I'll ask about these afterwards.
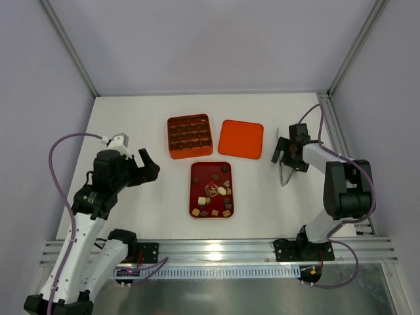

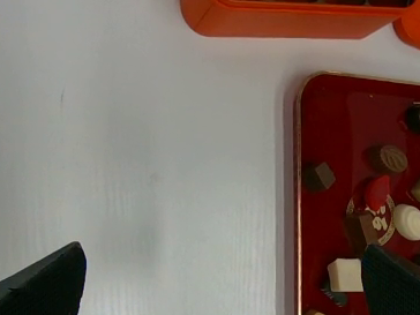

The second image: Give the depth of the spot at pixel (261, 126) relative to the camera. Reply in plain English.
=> In camera coordinates, the spot at pixel (261, 126) has a depth of 37.1 cm.
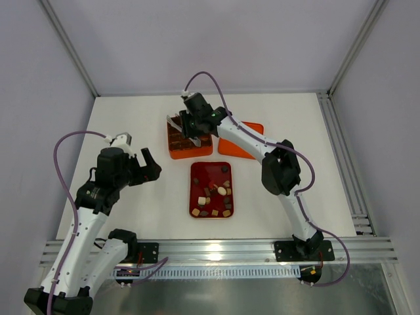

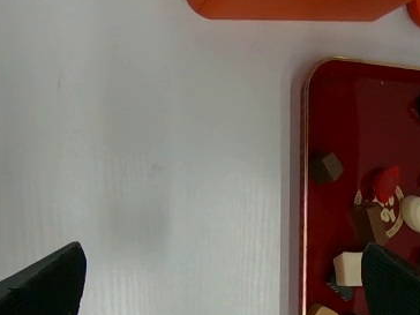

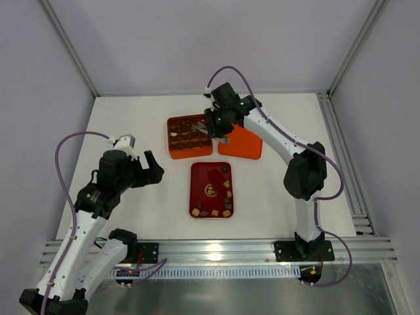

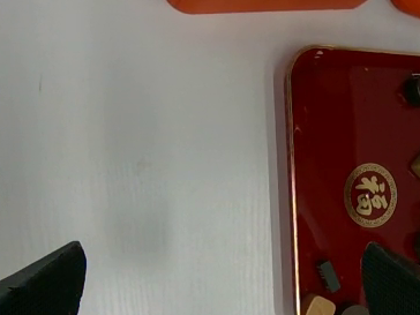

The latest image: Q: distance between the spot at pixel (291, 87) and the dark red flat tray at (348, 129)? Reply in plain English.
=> Between the spot at pixel (291, 87) and the dark red flat tray at (348, 129), the distance is 6.5 cm.
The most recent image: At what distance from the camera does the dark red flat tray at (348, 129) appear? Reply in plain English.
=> In camera coordinates, the dark red flat tray at (348, 129) has a depth of 38.0 cm.
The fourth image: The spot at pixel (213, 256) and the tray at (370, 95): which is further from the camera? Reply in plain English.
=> Of the pair the spot at pixel (213, 256) and the tray at (370, 95), the one farther out is the tray at (370, 95).
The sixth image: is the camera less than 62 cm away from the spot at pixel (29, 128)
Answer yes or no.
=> Yes
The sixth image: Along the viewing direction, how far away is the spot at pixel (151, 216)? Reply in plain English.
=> The depth at the spot at pixel (151, 216) is 32.6 cm.
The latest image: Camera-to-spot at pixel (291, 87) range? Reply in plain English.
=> Measured from the camera, the spot at pixel (291, 87) is 35.8 cm away.
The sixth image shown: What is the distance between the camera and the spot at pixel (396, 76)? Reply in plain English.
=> Measured from the camera, the spot at pixel (396, 76) is 40.0 cm away.
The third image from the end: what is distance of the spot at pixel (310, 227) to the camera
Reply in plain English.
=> The camera is separated from the spot at pixel (310, 227) by 35.8 cm.
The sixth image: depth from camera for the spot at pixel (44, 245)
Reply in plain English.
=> The spot at pixel (44, 245) has a depth from the camera of 30.3 cm.
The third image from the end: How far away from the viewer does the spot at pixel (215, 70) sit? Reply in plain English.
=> From the lens, the spot at pixel (215, 70) is about 34.6 cm away.
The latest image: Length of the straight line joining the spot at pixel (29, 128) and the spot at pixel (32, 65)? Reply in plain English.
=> The spot at pixel (32, 65) lies at a distance from the spot at pixel (29, 128) of about 4.2 cm.
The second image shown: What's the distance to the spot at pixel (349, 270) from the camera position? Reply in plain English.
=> The spot at pixel (349, 270) has a depth from the camera of 35.9 cm.
